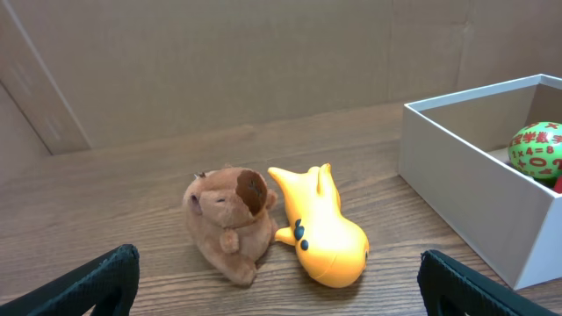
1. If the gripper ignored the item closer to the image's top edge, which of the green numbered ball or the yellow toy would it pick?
The yellow toy.
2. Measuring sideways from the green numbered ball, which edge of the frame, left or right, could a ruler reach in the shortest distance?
Right.
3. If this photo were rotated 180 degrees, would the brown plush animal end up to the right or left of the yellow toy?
Right.
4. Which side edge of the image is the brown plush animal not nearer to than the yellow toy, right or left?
Right.
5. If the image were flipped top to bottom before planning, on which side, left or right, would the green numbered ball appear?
Right.
